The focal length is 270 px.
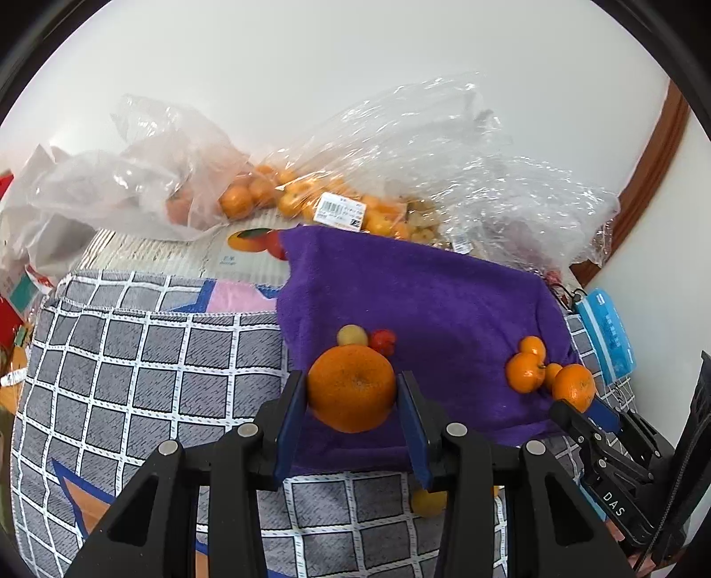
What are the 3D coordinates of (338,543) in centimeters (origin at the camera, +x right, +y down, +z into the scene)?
(-0.8, 15.5, 13.1)

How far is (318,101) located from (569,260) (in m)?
0.521

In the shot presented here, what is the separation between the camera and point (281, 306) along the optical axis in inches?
7.97

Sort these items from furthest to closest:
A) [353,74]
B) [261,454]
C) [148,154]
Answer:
[353,74], [148,154], [261,454]

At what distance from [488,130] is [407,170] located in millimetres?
150

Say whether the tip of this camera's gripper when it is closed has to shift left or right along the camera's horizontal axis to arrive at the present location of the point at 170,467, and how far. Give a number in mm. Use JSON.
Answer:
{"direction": "left", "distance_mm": 51}

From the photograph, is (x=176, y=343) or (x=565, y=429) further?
(x=176, y=343)

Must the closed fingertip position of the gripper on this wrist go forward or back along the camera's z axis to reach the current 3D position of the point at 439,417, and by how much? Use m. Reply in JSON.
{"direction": "back", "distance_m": 0.046}

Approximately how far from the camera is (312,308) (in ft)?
0.657

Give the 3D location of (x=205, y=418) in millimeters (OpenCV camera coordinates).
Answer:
(-101, 76, 161)

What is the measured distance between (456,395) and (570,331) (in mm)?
278

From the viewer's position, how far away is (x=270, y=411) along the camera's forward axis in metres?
0.087

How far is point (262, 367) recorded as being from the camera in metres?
0.190

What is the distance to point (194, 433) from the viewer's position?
0.152 meters

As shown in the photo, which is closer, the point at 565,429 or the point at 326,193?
the point at 565,429

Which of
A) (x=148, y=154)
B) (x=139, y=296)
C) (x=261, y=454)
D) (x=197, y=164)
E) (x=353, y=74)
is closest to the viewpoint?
(x=261, y=454)

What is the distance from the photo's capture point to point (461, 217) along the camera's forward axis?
0.298 meters

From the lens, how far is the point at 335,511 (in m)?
0.146

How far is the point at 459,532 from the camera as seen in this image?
1.58 inches

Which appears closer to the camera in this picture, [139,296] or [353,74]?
[139,296]

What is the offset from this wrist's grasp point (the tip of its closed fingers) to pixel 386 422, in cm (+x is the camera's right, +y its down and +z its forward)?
(2.7, 5.0, 6.0)

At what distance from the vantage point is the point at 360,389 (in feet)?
0.351

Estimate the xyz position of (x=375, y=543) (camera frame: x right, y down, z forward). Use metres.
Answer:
(0.017, 0.160, 0.135)

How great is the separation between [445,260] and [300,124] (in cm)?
25.2

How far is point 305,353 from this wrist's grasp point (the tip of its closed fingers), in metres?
0.056

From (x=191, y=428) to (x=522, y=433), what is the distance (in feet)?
0.832

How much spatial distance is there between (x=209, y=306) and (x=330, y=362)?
15.4 cm
